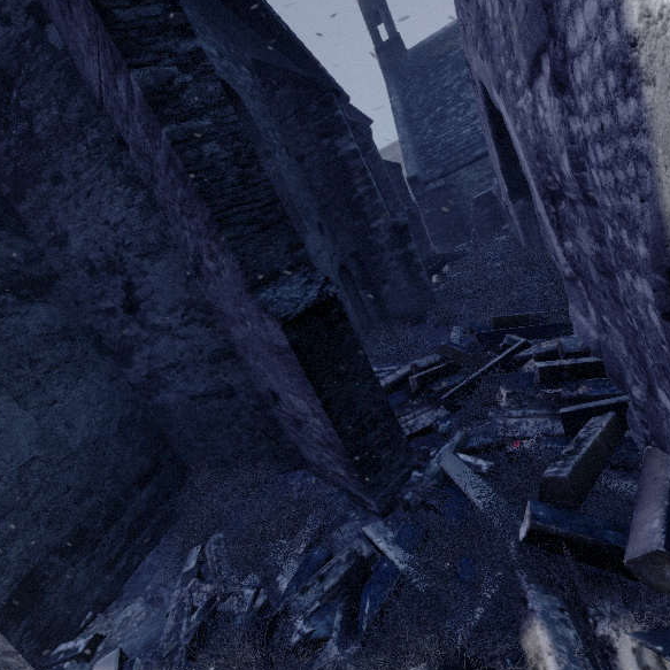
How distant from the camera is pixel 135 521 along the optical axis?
15.3 feet

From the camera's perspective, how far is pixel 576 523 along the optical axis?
82.1 inches

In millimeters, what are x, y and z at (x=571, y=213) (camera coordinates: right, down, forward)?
(1871, -966, 2889)

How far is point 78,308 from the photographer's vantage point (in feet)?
16.1

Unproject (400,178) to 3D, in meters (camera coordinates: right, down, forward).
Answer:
(2.68, -6.42, 14.93)

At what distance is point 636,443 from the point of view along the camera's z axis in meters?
2.87

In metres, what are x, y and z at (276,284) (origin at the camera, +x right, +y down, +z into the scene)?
(-0.51, -0.44, 3.17)

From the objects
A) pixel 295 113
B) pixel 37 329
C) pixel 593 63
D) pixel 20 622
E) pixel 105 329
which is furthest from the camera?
pixel 295 113

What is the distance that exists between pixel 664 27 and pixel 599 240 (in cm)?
160

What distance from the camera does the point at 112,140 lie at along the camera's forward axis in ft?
12.8

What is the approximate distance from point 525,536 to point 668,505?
0.72 m

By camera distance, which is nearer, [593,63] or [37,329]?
[593,63]

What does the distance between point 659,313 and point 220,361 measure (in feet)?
13.8

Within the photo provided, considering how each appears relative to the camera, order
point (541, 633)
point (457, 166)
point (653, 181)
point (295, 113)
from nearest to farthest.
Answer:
point (653, 181) < point (541, 633) < point (295, 113) < point (457, 166)

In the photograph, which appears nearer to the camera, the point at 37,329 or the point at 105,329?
the point at 37,329

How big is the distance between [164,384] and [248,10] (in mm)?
7335

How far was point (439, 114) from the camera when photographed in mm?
15425

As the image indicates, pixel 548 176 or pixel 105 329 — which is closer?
pixel 548 176

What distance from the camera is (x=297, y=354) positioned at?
3078 millimetres

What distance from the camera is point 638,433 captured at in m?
2.75

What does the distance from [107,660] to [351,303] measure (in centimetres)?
594

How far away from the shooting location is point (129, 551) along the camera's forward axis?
4.48 meters

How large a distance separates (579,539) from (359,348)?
2000 millimetres
